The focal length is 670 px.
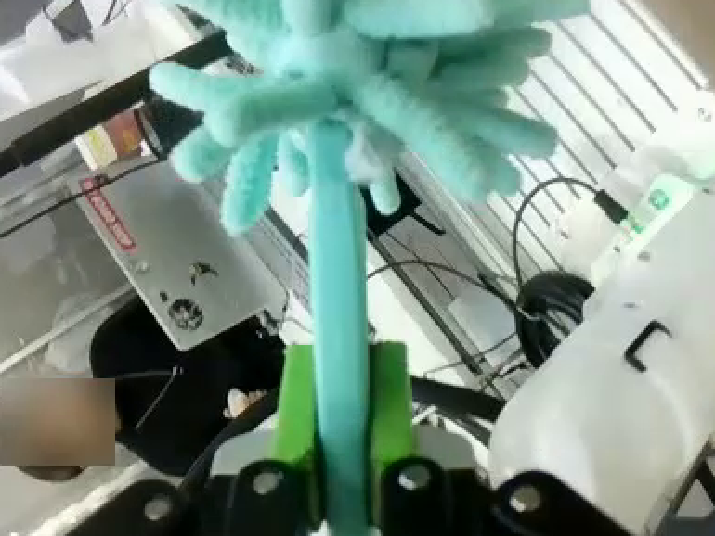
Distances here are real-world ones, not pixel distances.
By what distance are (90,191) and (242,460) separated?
986mm

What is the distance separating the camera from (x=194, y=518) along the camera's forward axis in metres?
0.100

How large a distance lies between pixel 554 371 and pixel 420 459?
287 millimetres

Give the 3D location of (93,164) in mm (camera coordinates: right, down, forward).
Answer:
(-438, -170, 1046)

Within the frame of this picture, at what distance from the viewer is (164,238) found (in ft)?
3.314

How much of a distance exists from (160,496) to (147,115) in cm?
82.4

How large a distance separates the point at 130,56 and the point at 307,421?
34.83 inches

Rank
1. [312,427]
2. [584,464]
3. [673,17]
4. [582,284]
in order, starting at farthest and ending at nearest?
[582,284] → [584,464] → [673,17] → [312,427]

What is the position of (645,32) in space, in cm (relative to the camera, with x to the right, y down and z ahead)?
(20.5, -16.2, 42.2)

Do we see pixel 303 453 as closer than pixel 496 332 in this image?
Yes

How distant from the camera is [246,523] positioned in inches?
3.74

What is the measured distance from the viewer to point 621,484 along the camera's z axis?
0.322 metres

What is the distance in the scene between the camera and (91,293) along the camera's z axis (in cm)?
287.2

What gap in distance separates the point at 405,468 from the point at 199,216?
3.266 feet

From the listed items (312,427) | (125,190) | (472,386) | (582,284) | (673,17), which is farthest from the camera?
(125,190)

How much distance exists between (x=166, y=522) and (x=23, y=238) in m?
3.129

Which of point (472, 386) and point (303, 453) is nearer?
point (303, 453)

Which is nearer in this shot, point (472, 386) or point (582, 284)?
point (582, 284)

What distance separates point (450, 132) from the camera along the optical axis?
11.2cm

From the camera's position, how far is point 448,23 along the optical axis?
9.9 centimetres

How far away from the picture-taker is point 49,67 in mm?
798

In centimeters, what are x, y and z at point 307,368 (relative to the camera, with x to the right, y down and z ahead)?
(-1.0, 2.0, 13.1)

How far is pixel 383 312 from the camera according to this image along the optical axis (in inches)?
31.28
